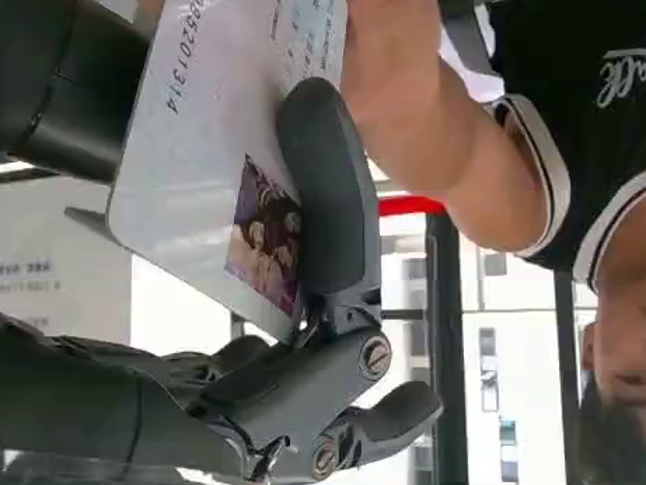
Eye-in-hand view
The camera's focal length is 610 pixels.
(1) What's the distance to the spot at pixel (495,341) from the camera position? I need it in m.
Solution: 3.66
(2) What's the depth to the spot at pixel (28,310)? I need it in m.
Solution: 3.49
(3) Along the viewing direction, how far away is the spot at pixel (488,318)? I need it in m.
Solution: 3.69
(4) Could you estimate how far the spot at pixel (457,467) is from the camera? I need it in m.
Solution: 3.46
(5) what's the real distance the spot at pixel (416,341) to the spot at pixel (514,405)
I need it in m.
Solution: 0.69
